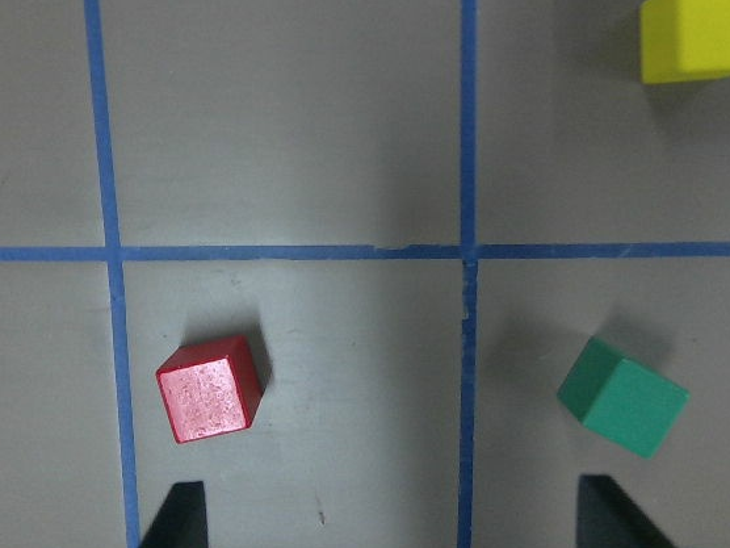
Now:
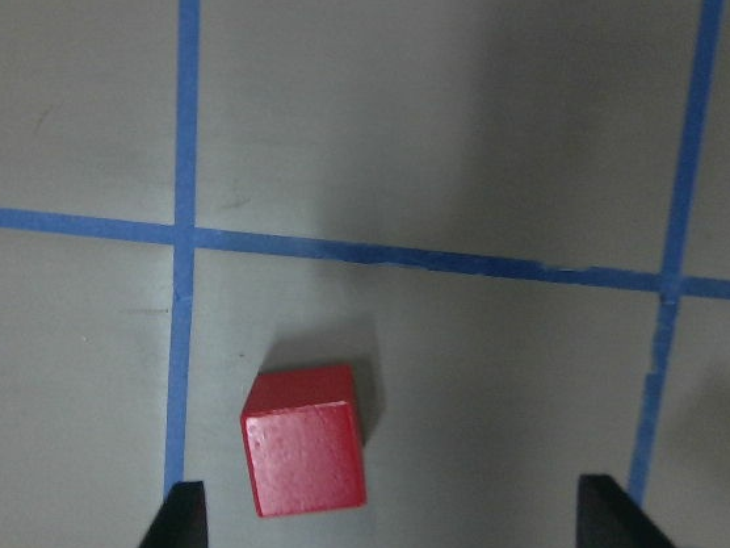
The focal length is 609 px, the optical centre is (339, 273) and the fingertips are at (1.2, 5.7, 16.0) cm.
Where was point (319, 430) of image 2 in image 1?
[212, 377]
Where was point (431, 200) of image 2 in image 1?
[287, 210]
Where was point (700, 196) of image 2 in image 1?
[480, 186]
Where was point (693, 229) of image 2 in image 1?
[480, 210]
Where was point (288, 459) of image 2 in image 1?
[192, 399]
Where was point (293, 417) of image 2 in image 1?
[193, 369]
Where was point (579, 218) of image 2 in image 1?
[395, 211]
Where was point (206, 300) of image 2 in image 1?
[135, 298]
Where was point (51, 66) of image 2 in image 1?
[6, 143]
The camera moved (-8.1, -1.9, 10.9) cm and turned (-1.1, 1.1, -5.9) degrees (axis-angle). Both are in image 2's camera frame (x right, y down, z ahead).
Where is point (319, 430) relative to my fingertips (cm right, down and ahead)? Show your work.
Same point in image 1: (212, 377)
Lens distortion: small
Without the rotation = (212, 377) rotated by (1.1, -1.1, 5.9) degrees = (191, 351)
Parallax in x = 191 − 319 = -128 px
Pixels from centre = 191 − 339 = -148 px
Depth = (focal length × move right − pixels from centre × move ahead) / parallax = (609 × (-8.1) − (-148) × 10.9) / (-128) = (-4932.9 − (-1613.2)) / (-128) = -3319.7 / (-128) = 25.9 cm
Right of the camera = (x − centre x) × depth / focal length = (319 − 339) × 25.9 / 609 = -0.9 cm
Down from the camera = (y − centre y) × depth / focal length = (430 − 273) × 25.9 / 609 = 6.7 cm
Offset = (right, down, depth) − fingertips = (-0.9, 6.7, 25.9) − (1.2, 5.7, 16.0) = (-2.1, 1.0, 9.9) cm
Would the fingertips close on that exact spot? no
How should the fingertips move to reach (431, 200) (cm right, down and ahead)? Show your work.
Same point in image 1: (287, 210)
Lens distortion: small
Without the rotation = (287, 210) rotated by (1.1, -1.1, 5.9) degrees = (282, 192)
Parallax in x = 282 − 431 = -149 px
Pixels from centre = 282 − 339 = -57 px
Depth = (focal length × move right − pixels from centre × move ahead) / parallax = (609 × (-8.1) − (-57) × 10.9) / (-149) = (-4932.9 − (-621.3)) / (-149) = -4311.6 / (-149) = 28.9 cm
Right of the camera = (x − centre x) × depth / focal length = (431 − 339) × 28.9 / 609 = 4.4 cm
Down from the camera = (y − centre y) × depth / focal length = (200 − 273) × 28.9 / 609 = -3.5 cm
Offset = (right, down, depth) − fingertips = (4.4, -3.5, 28.9) − (1.2, 5.7, 16.0) = (3.2, -9.2, 12.9) cm
Would the fingertips close on that exact spot? no
